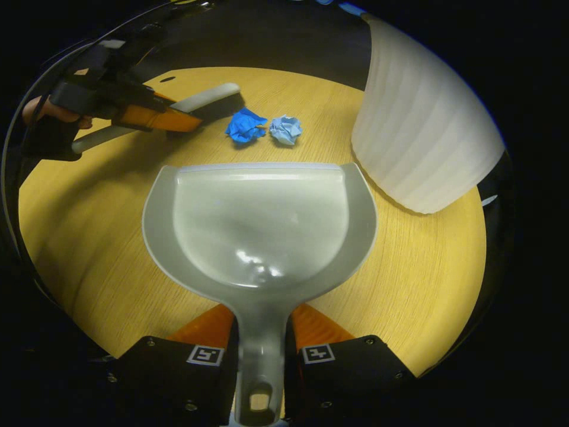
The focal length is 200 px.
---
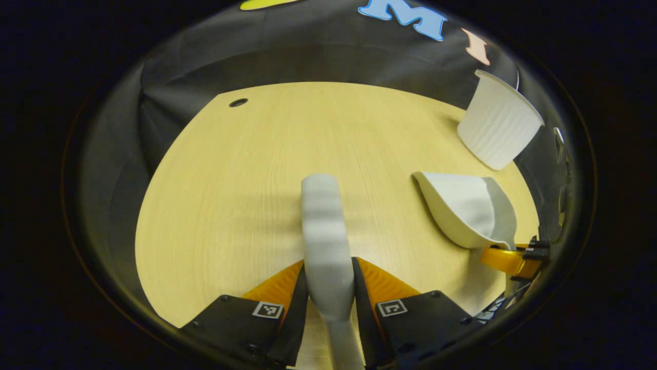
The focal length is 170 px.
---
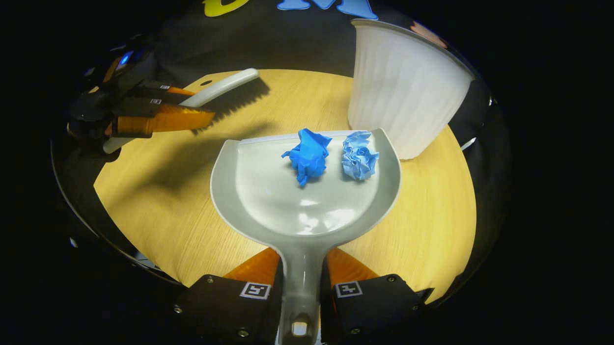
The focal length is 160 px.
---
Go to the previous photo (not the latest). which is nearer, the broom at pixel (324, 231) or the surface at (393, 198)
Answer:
broom at pixel (324, 231)
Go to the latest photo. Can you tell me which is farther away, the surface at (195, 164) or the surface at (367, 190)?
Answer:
surface at (195, 164)
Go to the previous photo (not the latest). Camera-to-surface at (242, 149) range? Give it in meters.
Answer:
0.250
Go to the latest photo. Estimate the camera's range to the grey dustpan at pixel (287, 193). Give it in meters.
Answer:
0.174
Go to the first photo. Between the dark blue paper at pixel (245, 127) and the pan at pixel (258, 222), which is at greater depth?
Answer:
dark blue paper
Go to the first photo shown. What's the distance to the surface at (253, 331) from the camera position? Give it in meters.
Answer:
0.096
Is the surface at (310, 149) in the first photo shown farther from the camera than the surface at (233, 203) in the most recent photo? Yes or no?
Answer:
yes
